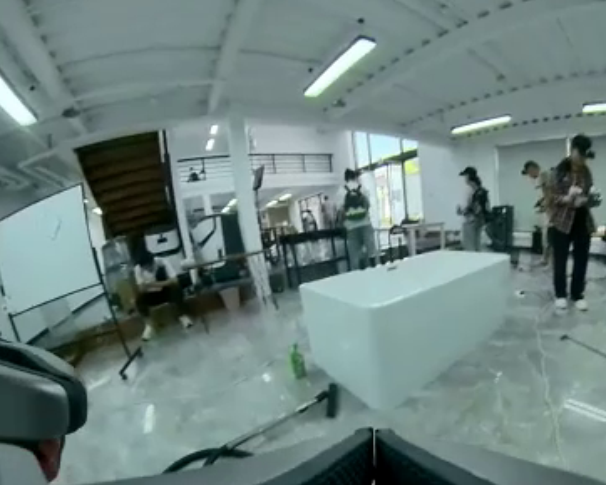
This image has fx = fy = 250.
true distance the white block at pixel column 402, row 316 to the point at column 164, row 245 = 4.2 metres
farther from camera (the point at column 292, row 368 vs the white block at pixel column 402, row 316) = the point at column 292, row 368
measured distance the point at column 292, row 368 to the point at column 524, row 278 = 3.2 metres
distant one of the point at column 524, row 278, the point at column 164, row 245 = the point at column 164, row 245
